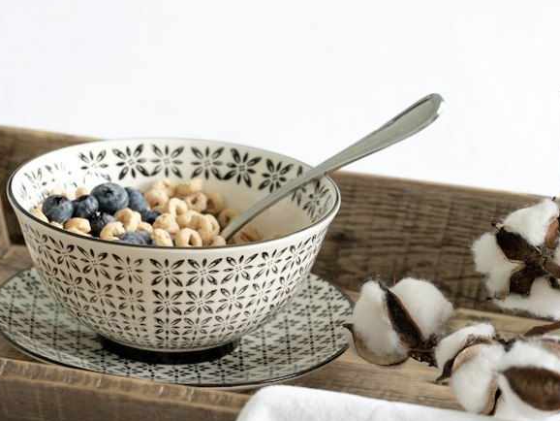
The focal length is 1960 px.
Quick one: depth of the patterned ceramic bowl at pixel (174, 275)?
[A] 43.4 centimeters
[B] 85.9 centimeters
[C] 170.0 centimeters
B
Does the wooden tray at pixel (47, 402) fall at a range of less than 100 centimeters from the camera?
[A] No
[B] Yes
B
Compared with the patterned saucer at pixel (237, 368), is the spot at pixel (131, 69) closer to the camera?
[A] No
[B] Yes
A
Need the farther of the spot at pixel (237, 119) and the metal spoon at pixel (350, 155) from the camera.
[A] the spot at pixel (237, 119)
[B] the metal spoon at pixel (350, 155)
A
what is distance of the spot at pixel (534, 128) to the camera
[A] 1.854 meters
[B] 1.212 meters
B
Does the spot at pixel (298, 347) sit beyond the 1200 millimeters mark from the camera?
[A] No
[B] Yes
A
